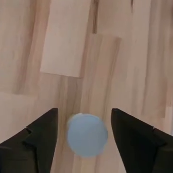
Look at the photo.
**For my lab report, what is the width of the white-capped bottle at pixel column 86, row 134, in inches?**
It measures about 1.0 in.

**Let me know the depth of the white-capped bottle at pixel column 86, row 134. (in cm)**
About 9.8 cm from the camera.

